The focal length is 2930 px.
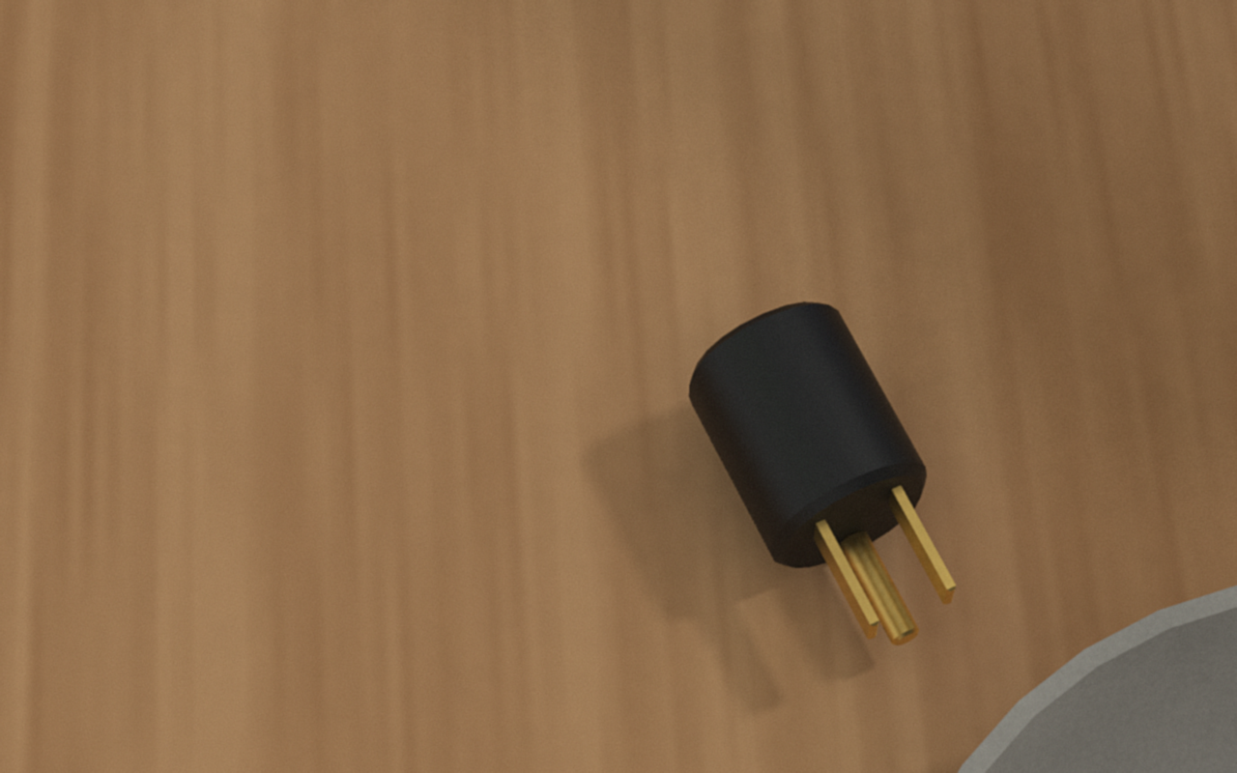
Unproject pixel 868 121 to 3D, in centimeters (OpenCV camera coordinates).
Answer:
(4.2, -4.4, 49.0)

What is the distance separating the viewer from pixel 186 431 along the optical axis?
1.536 ft

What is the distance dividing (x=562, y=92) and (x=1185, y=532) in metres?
0.13

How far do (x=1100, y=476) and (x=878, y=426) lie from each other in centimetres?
4.6

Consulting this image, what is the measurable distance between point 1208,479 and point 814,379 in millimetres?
70

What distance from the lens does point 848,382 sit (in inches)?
17.31

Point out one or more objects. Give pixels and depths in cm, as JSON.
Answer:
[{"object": "plug", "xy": [818, 455], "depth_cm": 43.4}]

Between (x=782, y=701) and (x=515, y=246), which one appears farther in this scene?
(x=515, y=246)

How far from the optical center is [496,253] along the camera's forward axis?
18.93 inches

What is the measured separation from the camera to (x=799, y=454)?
1.425 feet

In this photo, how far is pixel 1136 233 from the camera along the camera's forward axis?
0.48 m

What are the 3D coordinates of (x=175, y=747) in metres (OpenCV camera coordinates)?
(-0.068, 0.055, 0.447)

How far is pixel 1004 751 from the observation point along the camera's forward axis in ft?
1.32

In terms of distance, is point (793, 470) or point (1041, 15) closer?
point (793, 470)

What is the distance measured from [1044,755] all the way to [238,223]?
0.16 m

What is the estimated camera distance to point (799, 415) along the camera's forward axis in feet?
1.43

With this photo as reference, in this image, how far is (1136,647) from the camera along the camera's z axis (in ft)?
1.34

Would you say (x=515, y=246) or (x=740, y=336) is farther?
(x=515, y=246)
